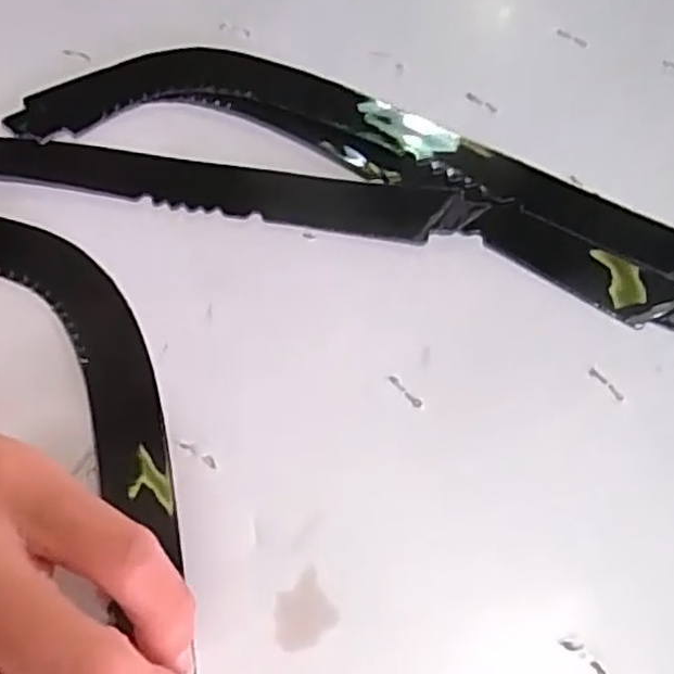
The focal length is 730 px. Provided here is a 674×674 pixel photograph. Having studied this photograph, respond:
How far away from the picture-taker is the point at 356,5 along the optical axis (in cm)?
26.2

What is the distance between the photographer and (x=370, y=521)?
188mm

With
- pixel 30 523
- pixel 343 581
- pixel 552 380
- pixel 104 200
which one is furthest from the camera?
pixel 104 200

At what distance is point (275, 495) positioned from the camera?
19.0 cm

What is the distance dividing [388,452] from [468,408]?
0.083 ft

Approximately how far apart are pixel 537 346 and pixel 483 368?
0.054 feet

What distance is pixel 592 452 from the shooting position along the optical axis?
19.6 cm

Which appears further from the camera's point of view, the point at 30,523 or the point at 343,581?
the point at 343,581

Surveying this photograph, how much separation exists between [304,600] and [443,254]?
105mm

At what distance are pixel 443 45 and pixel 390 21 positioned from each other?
22 mm

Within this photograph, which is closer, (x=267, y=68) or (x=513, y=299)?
(x=513, y=299)

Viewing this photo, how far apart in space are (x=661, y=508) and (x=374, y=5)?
0.189 meters

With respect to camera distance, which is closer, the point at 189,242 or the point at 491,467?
the point at 491,467

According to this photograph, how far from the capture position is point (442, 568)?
7.26 inches

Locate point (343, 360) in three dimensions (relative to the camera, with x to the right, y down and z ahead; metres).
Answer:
(0.002, 0.007, 0.207)

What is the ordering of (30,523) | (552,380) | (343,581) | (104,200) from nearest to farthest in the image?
(30,523) < (343,581) < (552,380) < (104,200)

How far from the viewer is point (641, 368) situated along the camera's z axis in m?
0.205

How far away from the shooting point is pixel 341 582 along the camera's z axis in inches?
7.15

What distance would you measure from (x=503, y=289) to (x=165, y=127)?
0.396 feet

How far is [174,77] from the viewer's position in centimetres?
24.5

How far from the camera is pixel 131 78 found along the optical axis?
24.4 cm

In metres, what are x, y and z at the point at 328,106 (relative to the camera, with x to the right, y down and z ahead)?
(-0.003, -0.076, 0.240)

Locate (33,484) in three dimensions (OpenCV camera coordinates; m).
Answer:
(-0.063, 0.030, 0.149)
